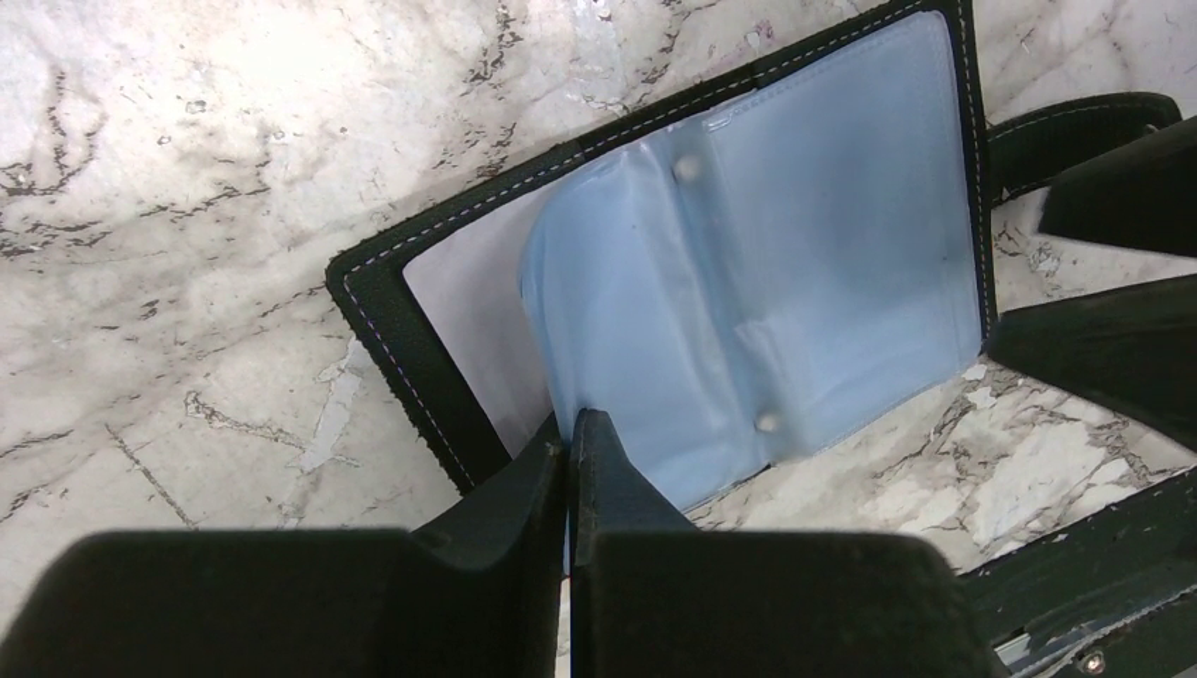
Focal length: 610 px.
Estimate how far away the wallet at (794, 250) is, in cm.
16.0
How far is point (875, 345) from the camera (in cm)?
16.2
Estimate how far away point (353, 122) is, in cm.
12.0
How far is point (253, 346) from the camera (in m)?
0.128
